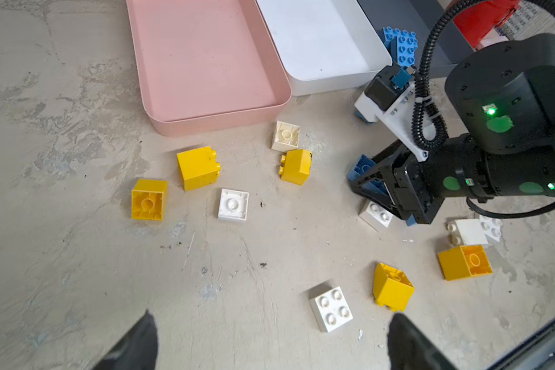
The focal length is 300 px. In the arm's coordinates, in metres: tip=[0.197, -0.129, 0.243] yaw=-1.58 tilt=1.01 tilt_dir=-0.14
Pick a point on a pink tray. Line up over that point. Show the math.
Pink tray: pixel (213, 76)
Going straight down, the gripper lands at: (220, 338)
Gap right in the picture ≈ -0.034 m
Gap up in the picture ≈ 0.306 m
Picture right, in the arm's axes = (cos(yaw), sin(yaw)) = (cos(-1.58), sin(-1.58)) = (-0.009, -1.000)
Picture up, in the arm's axes = (-sin(yaw), cos(yaw)) = (1.000, -0.009)
Move = gap right × picture right + gap up × picture up = -0.034 × (-0.009, -1.000) + 0.306 × (1.000, -0.009) = (0.306, 0.031) m
Target = tip + move = (0.197, -0.129) + (0.306, 0.031) = (0.503, -0.098) m
Distance to move = √(0.306² + 0.031²) = 0.308 m
Lined up before the move (within 0.02 m)? 0.308 ≥ 0.02, so no
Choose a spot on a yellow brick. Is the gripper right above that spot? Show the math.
Yellow brick: pixel (198, 161)
Going straight down, the gripper lands at: (220, 338)
Gap right in the picture ≈ -0.038 m
Gap up in the picture ≈ 0.161 m
Picture right, in the arm's axes = (cos(yaw), sin(yaw)) = (cos(-1.58), sin(-1.58)) = (-0.009, -1.000)
Picture up, in the arm's axes = (-sin(yaw), cos(yaw)) = (1.000, -0.009)
Move = gap right × picture right + gap up × picture up = -0.038 × (-0.009, -1.000) + 0.161 × (1.000, -0.009) = (0.161, 0.037) m
Target = tip + move = (0.197, -0.129) + (0.161, 0.037) = (0.358, -0.092) m
Distance to move = √(0.161² + 0.037²) = 0.165 m
Lined up (within 0.02 m)? 0.165 ≥ 0.02, so no
